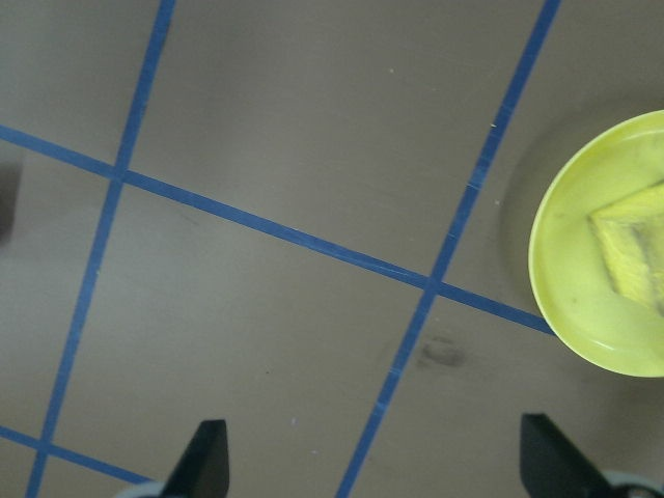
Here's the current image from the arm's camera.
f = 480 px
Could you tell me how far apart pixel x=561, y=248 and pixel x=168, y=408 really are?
32.2 cm
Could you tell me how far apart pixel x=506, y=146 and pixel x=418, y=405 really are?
20.3 cm
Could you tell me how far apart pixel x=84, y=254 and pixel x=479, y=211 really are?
29.3 cm
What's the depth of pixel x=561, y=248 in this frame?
34.0 cm
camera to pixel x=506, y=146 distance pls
33.1 cm
